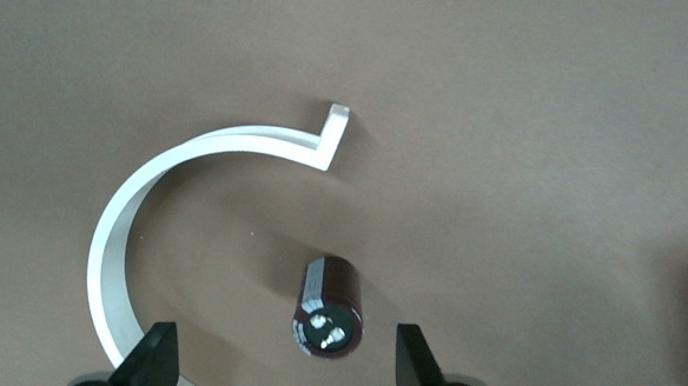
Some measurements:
Question: What is the full left/right, up/down, forward/back move of the jaws toward the white bracket near (110, 251)? A rough figure will do.
Answer: 88 mm left, then 25 mm up, then 56 mm forward

Question: How much should the hand move up or down, in its own frame, to line up with the capacitor near (328, 306)? A rough figure will do.
Answer: 10 mm up

Question: How much farther forward along the approach axis is the capacitor near (328, 306) than the fingertips? A rough figure will do.
Answer: about 23 mm

Question: In which lateral direction, left or right, does the capacitor near (328, 306) sit relative to the gripper?
Answer: right

